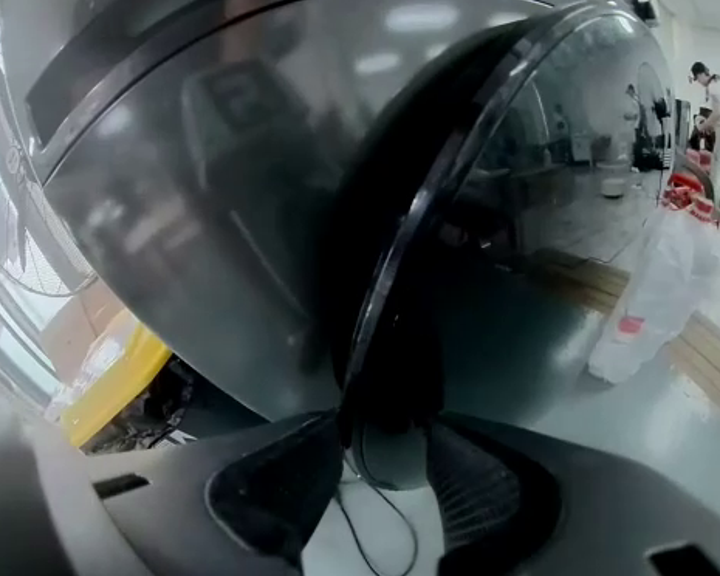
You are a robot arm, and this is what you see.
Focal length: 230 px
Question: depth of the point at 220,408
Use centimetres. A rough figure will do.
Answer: 40 centimetres

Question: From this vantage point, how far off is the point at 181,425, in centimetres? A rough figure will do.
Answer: 36 centimetres

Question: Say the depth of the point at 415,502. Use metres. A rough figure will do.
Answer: 0.43 metres

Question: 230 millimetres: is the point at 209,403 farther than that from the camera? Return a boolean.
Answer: True

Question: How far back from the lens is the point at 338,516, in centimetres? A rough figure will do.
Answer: 46 centimetres

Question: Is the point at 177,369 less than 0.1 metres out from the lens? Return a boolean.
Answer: False

